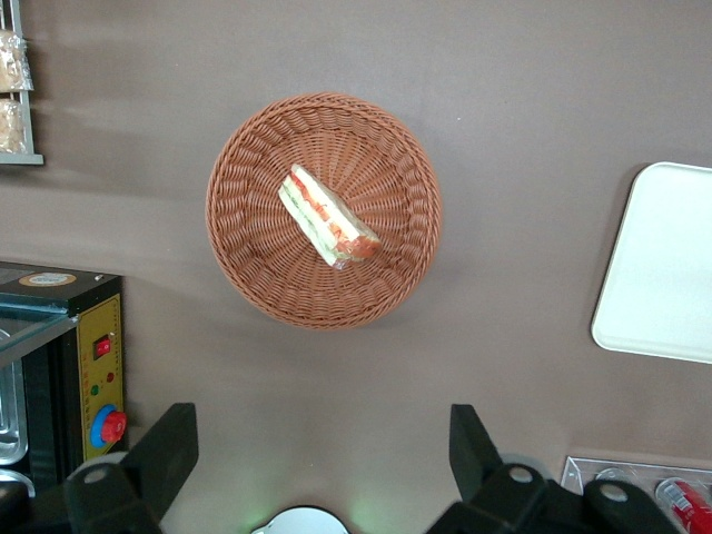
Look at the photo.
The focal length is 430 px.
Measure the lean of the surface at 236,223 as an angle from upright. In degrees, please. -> around 33°
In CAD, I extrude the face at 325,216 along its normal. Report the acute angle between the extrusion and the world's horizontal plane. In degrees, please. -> around 49°
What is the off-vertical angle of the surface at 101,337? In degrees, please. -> around 1°
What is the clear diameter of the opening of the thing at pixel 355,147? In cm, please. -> around 27.3 centimeters
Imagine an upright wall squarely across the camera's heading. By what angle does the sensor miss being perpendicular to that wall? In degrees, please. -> around 14°
